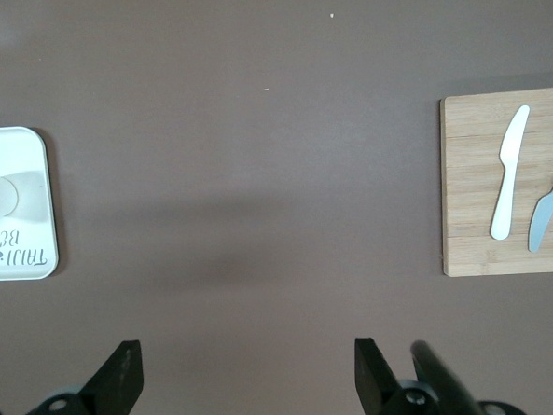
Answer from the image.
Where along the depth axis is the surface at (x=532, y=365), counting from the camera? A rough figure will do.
50 cm

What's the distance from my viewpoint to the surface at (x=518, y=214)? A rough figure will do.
47 cm

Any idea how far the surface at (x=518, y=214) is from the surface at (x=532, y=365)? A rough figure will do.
22 cm

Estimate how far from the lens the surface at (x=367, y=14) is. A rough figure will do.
47 cm

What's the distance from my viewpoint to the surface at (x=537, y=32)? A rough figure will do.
46 cm

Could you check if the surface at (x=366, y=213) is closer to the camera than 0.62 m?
yes

